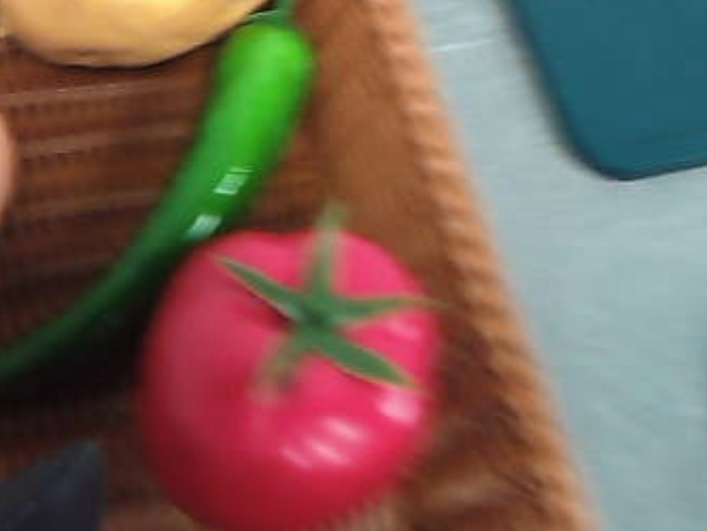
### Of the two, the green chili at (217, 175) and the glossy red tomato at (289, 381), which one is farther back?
The green chili

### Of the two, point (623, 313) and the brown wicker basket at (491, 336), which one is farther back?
Point (623, 313)

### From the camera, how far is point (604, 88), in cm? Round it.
Roughly 38cm

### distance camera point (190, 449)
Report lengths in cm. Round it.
Roughly 24cm

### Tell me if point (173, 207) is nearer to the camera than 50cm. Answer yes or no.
Yes

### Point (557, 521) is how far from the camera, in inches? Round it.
Roughly 10in

